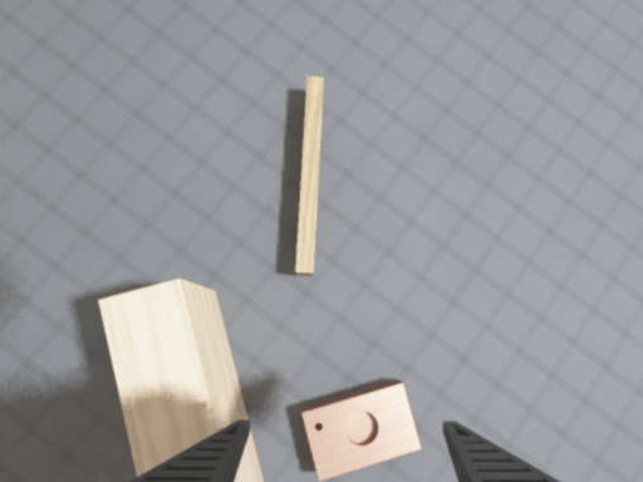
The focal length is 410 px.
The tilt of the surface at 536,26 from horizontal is 0°.
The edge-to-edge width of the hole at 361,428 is 19 millimetres.
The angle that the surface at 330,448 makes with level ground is 0°.
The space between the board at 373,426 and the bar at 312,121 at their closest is 75 millimetres.
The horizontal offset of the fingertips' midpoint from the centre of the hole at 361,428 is 28 millimetres.
